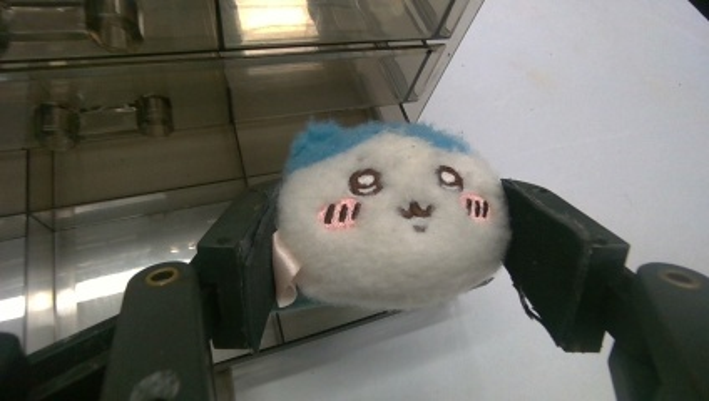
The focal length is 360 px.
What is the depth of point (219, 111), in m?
0.125
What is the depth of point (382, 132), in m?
0.084
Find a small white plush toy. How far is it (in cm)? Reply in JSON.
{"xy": [392, 234], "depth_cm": 7.1}
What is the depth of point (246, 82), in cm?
11.8
